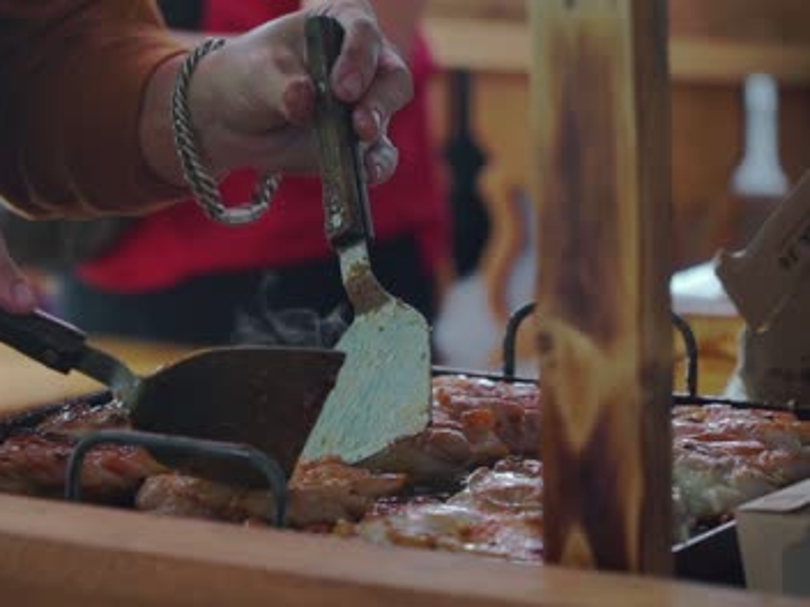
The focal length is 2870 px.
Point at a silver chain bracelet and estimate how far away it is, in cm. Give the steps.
Position in the image: (194, 152)
Edges: (178, 72), (238, 224)
Size in the image = √((238 - 178)² + (224 - 72)²) = 163 px
Physical size ≈ 9.0 cm
Distance = focal length × physical size / size in the image = 2870 × 9.0 / 163 = 158.5 cm
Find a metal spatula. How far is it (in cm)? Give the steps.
Position in the image: (380, 320)
Edges: (325, 17), (380, 449)
Size in the image = √((380 - 325)² + (449 - 17)²) = 435 px
Physical size ≈ 20.8 cm
Distance = focal length × physical size / size in the image = 2870 × 20.8 / 435 = 137.2 cm
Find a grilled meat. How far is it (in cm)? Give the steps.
Position in the image: (304, 500)
Edges: (136, 502), (403, 486)
Size in the image = √((403 - 136)² + (502 - 486)²) = 267 px
Physical size ≈ 12.3 cm
Distance = focal length × physical size / size in the image = 2870 × 12.3 / 267 = 132.2 cm
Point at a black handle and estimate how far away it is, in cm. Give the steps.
Position in the image: (337, 141)
Edges: (318, 17), (350, 242)
Size in the image = √((350 - 318)² + (242 - 17)²) = 227 px
Physical size ≈ 11.3 cm
Distance = focal length × physical size / size in the image = 2870 × 11.3 / 227 = 142.9 cm
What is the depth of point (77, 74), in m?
1.722
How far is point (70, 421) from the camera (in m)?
1.481
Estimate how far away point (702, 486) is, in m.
1.333
